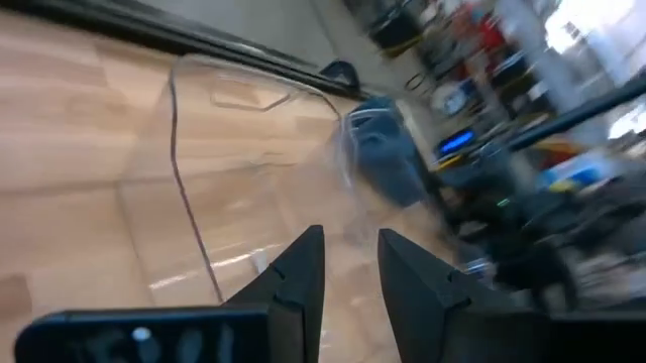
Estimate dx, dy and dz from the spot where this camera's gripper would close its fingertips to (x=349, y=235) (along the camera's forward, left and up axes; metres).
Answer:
(0.299, -0.020, -0.044)

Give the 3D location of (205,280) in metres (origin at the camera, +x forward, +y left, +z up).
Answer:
(0.242, 0.089, -0.071)

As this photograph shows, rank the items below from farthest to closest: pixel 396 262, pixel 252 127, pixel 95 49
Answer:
pixel 252 127 > pixel 95 49 > pixel 396 262

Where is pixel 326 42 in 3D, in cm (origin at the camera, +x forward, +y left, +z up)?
(328.1, -0.7, 143.0)

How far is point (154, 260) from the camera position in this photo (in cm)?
22.2

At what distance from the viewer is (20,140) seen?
7.73 inches

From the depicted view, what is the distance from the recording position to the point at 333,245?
37.6 centimetres

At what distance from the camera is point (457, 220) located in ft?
2.00

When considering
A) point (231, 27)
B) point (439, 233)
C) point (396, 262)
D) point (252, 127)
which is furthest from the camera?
point (231, 27)

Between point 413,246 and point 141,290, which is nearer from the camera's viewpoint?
point 413,246

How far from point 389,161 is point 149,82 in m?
0.33

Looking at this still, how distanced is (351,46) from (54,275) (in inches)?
157.22

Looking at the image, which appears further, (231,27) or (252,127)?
(231,27)

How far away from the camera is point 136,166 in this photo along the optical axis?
244mm

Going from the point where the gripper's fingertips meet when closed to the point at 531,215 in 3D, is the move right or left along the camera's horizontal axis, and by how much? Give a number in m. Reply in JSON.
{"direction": "right", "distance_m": 0.310}

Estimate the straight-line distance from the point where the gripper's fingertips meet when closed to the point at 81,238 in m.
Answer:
0.18

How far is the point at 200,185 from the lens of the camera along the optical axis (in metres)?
0.28

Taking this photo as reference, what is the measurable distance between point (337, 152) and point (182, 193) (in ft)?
0.87

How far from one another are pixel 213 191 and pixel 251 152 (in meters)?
0.07

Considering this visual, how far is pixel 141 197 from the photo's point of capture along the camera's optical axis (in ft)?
0.77

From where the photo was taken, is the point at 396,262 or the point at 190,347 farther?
the point at 396,262

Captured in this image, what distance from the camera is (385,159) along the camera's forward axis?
0.49m

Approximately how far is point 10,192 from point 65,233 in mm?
35

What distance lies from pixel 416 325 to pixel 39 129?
25.2 cm

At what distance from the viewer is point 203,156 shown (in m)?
0.30

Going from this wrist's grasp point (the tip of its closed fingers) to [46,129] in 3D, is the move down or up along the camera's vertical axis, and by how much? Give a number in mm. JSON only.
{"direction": "up", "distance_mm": 55}

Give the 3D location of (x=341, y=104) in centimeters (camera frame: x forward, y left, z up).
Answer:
(57.2, -2.8, 14.1)
